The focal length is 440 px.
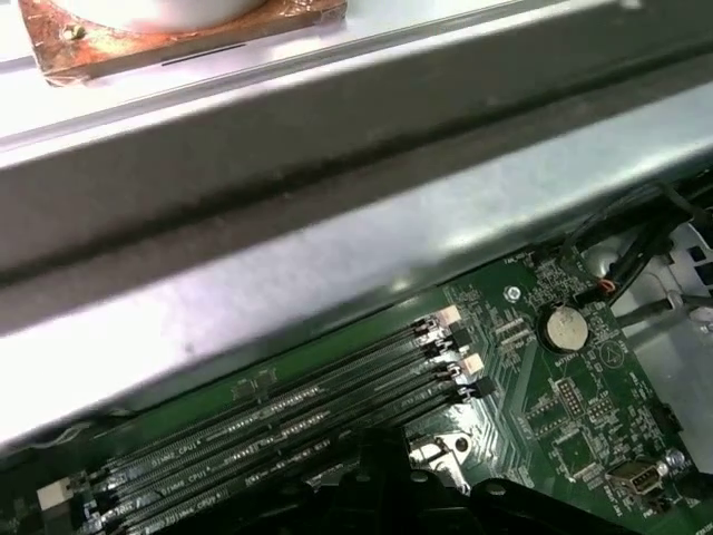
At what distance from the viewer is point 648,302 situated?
232mm

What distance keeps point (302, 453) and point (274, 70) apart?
0.190 meters

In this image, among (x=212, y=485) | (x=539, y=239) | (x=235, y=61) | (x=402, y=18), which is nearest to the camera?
(x=212, y=485)

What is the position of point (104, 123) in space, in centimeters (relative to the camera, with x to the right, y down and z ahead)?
(-12.1, -7.2, 21.0)

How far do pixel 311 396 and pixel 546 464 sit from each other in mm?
104

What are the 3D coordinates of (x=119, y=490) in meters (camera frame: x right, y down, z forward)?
(-0.083, 0.077, 0.154)

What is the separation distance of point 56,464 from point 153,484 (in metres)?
0.035

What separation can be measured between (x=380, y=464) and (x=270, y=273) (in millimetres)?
95

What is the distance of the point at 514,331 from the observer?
198 mm

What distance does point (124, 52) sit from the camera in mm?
214

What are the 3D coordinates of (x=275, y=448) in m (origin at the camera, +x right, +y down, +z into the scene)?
(-0.030, 0.067, 0.168)

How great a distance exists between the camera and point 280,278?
3.4 centimetres

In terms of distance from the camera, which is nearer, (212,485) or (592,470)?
(212,485)

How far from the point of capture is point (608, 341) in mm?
205

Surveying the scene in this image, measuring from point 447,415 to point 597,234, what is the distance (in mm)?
133

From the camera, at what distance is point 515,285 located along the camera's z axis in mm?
204

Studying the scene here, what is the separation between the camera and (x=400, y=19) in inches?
10.11

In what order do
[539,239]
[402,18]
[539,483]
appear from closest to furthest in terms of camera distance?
[539,483], [539,239], [402,18]

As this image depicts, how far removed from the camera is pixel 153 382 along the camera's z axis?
1.23 inches

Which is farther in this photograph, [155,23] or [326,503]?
[155,23]

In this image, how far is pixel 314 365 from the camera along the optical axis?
17.8 cm

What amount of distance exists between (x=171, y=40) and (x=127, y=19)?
2.1 cm

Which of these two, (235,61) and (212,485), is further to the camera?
(235,61)
